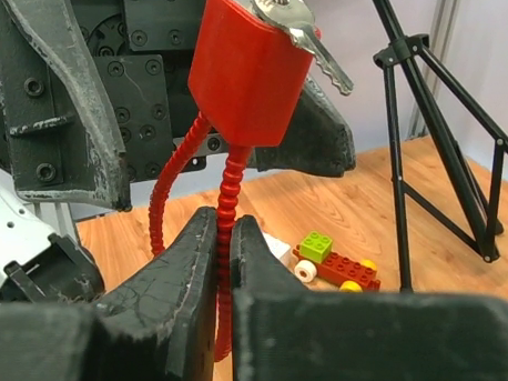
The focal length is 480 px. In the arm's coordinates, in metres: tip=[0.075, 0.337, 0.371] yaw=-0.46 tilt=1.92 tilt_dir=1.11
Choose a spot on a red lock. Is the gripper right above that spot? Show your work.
Red lock: at (249, 71)
Going straight down, the gripper lands: below the picture
Offset right in the picture: about 0.007 m
Offset up in the picture: about -0.018 m, after correcting for the viewing angle (in raw pixels, the point is above the landing spot)
Picture right, in the arm's axes = (cos(yaw), sin(yaw)) = (cos(-0.46), sin(-0.46)) = (0.896, -0.444)
Picture up, in the arm's axes = (-sin(yaw), cos(yaw)) = (0.444, 0.896)
Move = offset right * picture right + offset up * picture up = 0.007 * (0.896, -0.444) + (-0.018) * (0.444, 0.896) = (-0.002, -0.019) m
Goal = tip + move = (0.075, 0.337) + (-0.002, -0.019) = (0.073, 0.318) m
Length of the move = sqrt((-0.002)^2 + (-0.019)^2) = 0.019 m
Lined up (within 0.02 m)? 0.019 < 0.02, so yes
